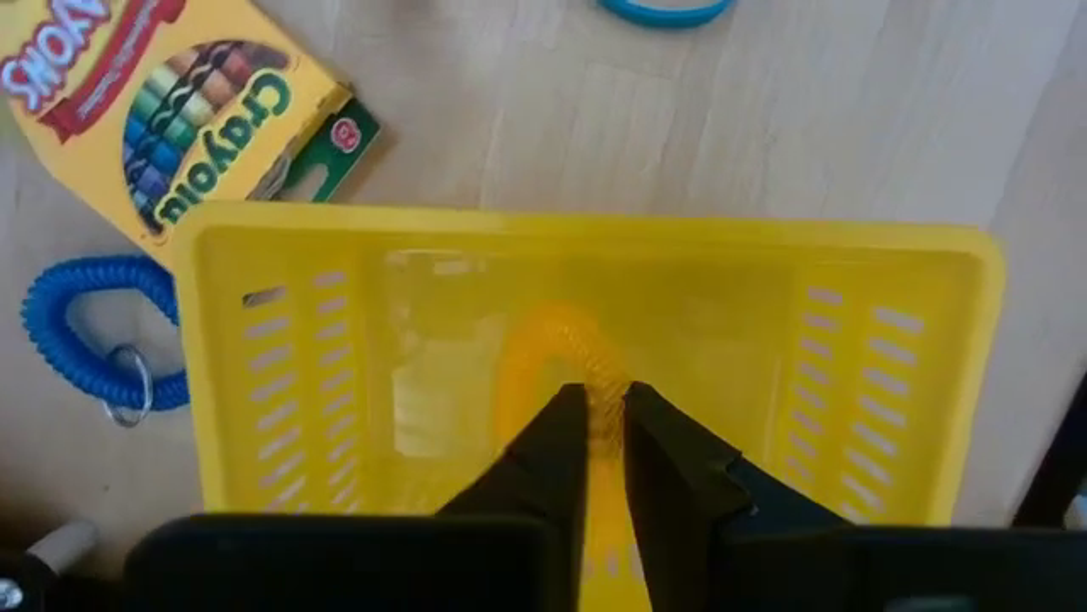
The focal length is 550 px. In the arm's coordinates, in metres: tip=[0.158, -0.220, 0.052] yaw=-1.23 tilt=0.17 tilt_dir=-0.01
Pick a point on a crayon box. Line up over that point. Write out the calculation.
Crayon box: pixel (162, 102)
Spot straight below the gripper: (572, 340)
Offset right in the image ≈ -0.105 m
Offset up in the image ≈ 0.066 m
Image right, in the arm's axes = (cos(yaw), sin(yaw)) = (cos(-1.23), sin(-1.23)) = (0.334, -0.942)
Image up, in the arm's axes = (-sin(yaw), cos(yaw)) = (0.942, 0.334)
Move = offset right · image right + offset up · image up = -0.105 · (0.334, -0.942) + 0.066 · (0.942, 0.334) = (0.027, 0.121) m
Target = tip + move = (0.158, -0.220) + (0.027, 0.121) = (0.185, -0.099) m
Length of the move = √(0.027² + 0.121²) = 0.124 m
Already lined up (within 0.02 m)? 0.124 ≥ 0.02, so no
